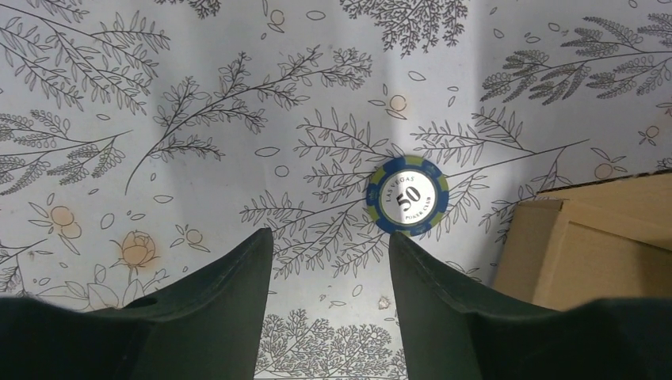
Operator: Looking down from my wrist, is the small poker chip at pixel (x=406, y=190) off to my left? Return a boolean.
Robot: false
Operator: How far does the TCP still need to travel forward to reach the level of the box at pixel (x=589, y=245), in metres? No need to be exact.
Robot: approximately 0.01 metres
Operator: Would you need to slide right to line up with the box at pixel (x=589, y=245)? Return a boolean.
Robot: true
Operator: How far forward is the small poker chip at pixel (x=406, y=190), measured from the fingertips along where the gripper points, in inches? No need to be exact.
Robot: approximately 1 inch
